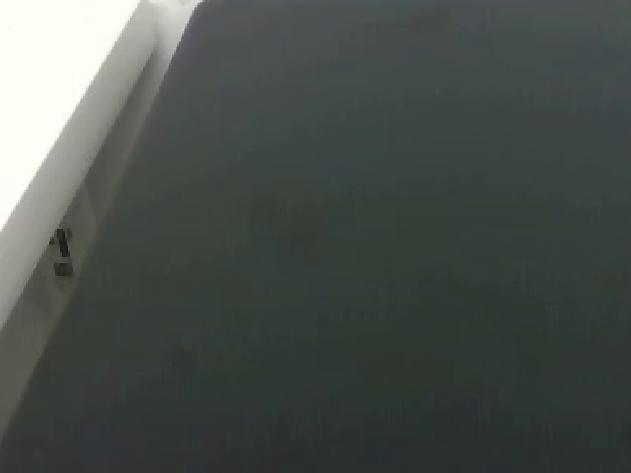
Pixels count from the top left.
| the spot at column 199, row 416 camera depth | 11.2 inches |
| depth to the spot at column 205, row 345 | 12.1 inches |
| far object the spot at column 626, row 179 vs the spot at column 431, row 49 | the spot at column 431, row 49 |
| foreground pick, the spot at column 441, row 7 vs the spot at column 566, row 205 | the spot at column 566, row 205 |
| range to the spot at column 174, row 264 | 13.3 inches |
| the spot at column 626, row 179 → the spot at column 566, row 205 length | 1.2 inches |
